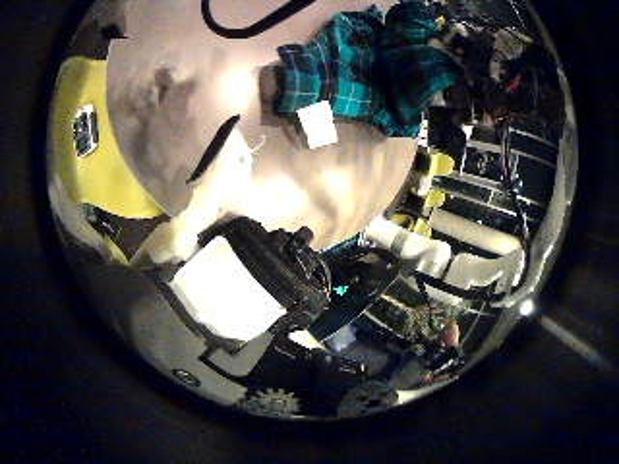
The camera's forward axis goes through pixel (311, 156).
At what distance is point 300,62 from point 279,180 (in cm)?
14.6

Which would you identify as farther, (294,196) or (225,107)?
(294,196)

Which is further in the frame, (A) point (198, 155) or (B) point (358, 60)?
(B) point (358, 60)

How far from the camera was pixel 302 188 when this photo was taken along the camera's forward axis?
222 millimetres

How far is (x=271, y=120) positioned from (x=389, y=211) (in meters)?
2.85

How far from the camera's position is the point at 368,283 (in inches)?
13.94

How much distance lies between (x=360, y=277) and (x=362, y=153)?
1.421 feet

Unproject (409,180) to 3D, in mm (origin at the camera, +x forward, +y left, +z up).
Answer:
(2664, -2014, -505)

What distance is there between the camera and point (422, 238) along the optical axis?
362 millimetres

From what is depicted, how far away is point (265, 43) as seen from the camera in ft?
0.48

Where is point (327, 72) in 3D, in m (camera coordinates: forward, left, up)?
(0.148, -0.018, 0.093)

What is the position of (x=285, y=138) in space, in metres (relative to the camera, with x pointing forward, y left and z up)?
(0.189, 0.035, 0.024)

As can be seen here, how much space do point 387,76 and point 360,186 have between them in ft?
0.75

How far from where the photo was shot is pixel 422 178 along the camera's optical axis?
3.09m

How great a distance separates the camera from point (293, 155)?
0.660ft

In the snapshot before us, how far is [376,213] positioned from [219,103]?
459 mm

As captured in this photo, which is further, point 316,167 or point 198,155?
point 316,167

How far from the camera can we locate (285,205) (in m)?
0.21

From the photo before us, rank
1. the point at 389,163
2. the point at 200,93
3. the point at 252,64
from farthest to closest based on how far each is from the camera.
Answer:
the point at 389,163
the point at 252,64
the point at 200,93

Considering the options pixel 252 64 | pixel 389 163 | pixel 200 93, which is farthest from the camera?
pixel 389 163

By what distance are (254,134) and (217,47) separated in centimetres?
11.1

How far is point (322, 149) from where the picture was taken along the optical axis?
0.23 m

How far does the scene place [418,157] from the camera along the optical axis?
261.6cm
